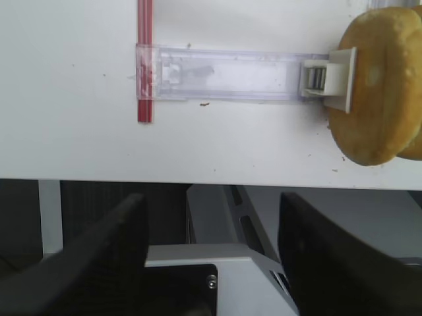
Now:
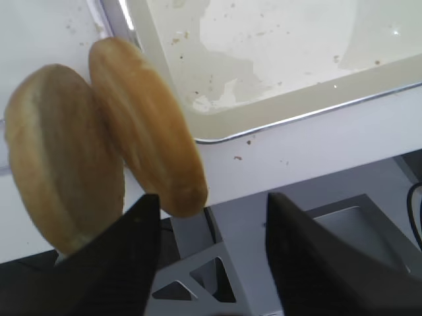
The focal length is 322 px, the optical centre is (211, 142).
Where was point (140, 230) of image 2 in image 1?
on the gripper
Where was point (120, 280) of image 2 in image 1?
on the gripper
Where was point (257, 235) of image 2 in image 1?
hidden
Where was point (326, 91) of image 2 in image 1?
out of view
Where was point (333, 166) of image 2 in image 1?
out of view
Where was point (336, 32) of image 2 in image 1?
out of view
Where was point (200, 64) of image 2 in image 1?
out of view
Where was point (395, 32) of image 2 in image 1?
out of view
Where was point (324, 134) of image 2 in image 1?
out of view
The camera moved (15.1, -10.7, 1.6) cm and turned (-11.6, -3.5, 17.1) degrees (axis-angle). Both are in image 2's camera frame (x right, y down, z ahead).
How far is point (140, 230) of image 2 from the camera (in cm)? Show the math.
Match in image 1: it moves with the camera, so can't triangulate
Depth ≈ 9.2 cm
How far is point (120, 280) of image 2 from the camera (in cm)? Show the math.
Match in image 1: it moves with the camera, so can't triangulate
Depth ≈ 7.3 cm
